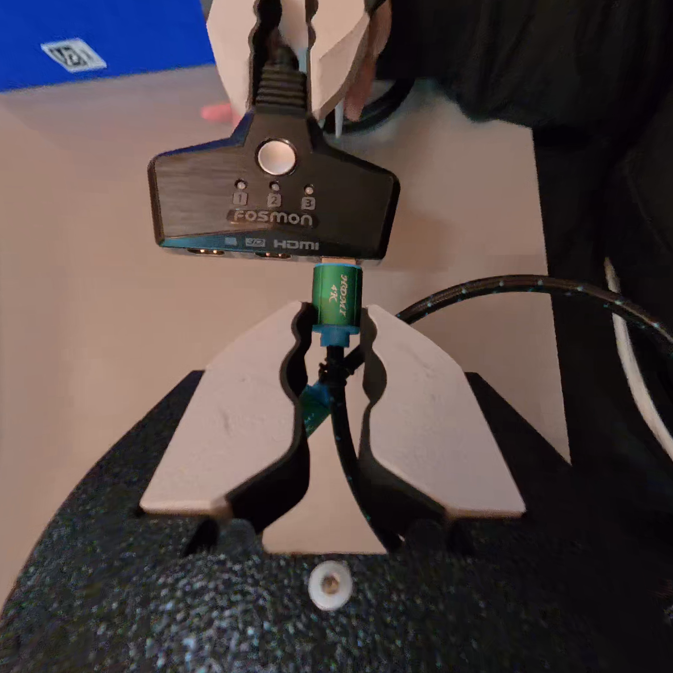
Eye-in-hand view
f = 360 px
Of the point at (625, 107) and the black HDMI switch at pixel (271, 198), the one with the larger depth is the point at (625, 107).
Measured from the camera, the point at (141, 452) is 7.1 centimetres away.
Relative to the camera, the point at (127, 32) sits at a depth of 29.6 centimetres.
